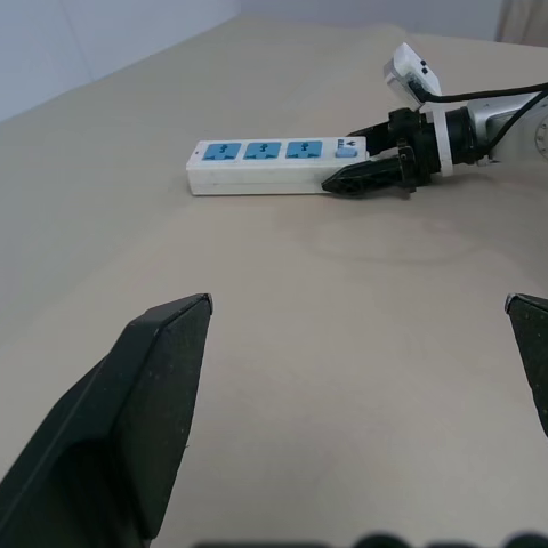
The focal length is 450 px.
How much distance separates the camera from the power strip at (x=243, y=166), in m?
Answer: roughly 0.434 meters
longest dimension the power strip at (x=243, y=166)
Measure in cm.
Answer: roughly 15.7 centimeters
